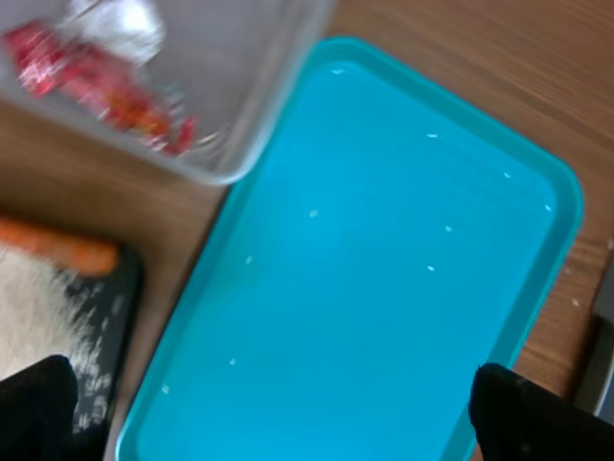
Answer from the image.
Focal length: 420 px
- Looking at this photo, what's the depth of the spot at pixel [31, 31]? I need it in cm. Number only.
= 24.7
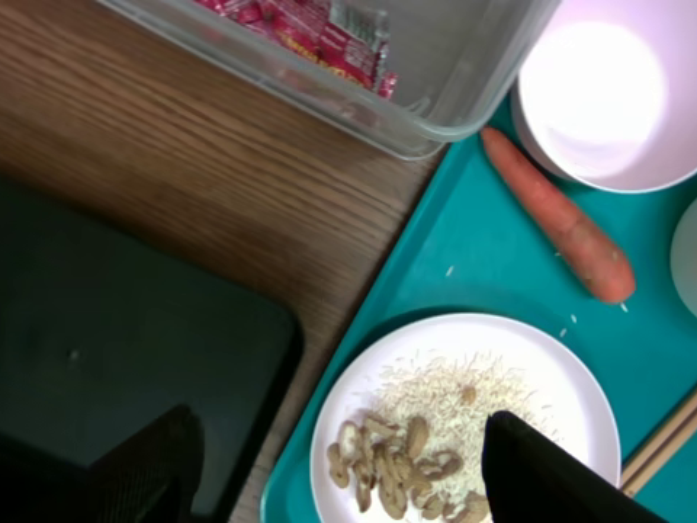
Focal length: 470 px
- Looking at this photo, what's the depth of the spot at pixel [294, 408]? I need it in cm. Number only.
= 30.0
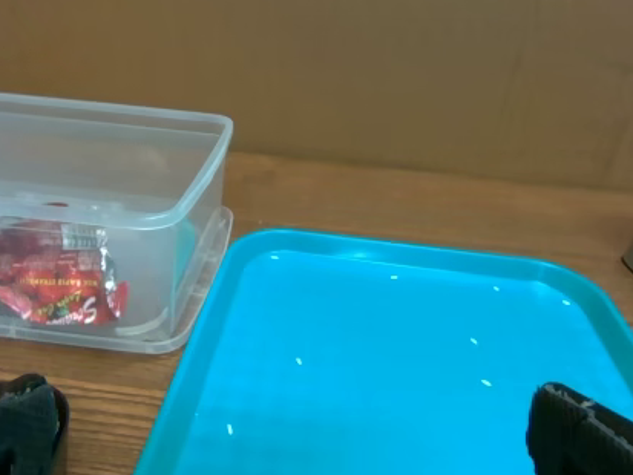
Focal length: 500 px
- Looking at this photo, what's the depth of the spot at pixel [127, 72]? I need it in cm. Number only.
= 56.2
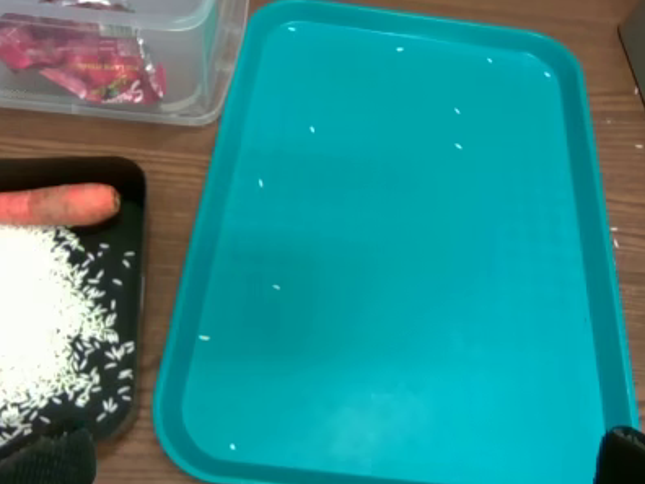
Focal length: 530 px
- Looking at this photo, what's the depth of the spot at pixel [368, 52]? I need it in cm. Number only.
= 47.9
